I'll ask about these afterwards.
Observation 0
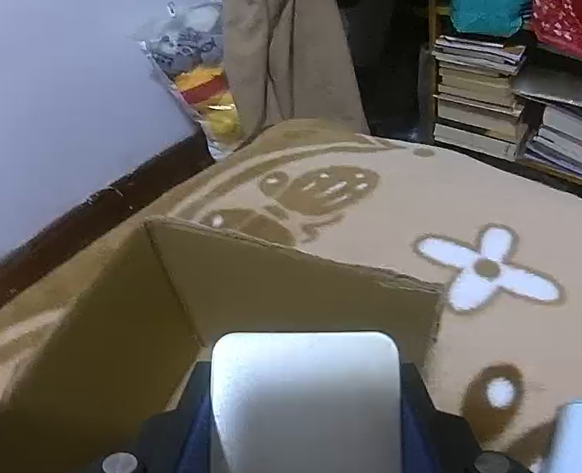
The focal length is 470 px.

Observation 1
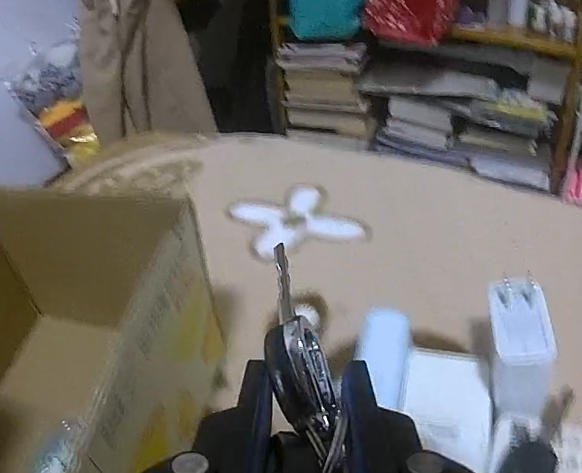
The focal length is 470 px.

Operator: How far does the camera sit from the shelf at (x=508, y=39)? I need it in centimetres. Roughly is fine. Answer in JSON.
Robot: {"result_cm": 83}
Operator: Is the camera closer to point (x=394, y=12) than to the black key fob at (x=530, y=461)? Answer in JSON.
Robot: {"result": false}
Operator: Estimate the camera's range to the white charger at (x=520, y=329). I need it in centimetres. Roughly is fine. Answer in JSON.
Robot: {"result_cm": 20}
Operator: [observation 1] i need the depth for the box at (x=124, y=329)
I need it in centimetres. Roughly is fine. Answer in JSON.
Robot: {"result_cm": 15}
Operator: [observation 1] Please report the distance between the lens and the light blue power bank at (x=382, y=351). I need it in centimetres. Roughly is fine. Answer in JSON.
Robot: {"result_cm": 24}
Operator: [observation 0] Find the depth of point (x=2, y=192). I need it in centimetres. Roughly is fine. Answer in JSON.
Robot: {"result_cm": 97}
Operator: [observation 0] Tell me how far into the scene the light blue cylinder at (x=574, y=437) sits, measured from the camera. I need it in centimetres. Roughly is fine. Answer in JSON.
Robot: {"result_cm": 19}
